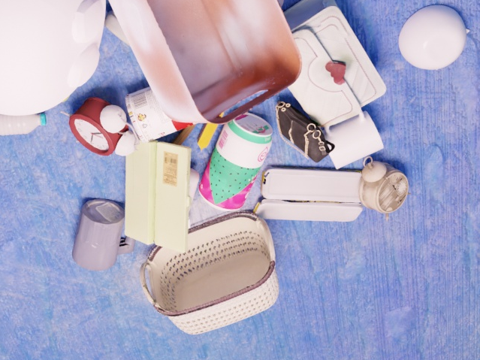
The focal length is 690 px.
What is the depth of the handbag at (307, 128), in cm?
117.5
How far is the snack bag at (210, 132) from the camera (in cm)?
120.2
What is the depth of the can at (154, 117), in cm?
113.8
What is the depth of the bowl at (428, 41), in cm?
116.0
